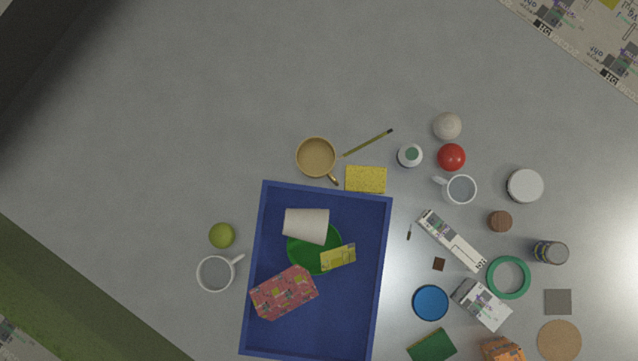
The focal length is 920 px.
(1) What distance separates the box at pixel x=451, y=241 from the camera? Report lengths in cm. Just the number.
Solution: 207
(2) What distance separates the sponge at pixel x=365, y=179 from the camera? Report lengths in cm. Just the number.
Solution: 213
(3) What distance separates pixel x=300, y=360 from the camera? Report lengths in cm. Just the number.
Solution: 207
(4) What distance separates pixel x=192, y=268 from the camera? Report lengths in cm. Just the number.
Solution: 216
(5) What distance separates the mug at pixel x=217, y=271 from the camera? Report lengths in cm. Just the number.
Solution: 215
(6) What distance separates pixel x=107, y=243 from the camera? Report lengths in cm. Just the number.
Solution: 216
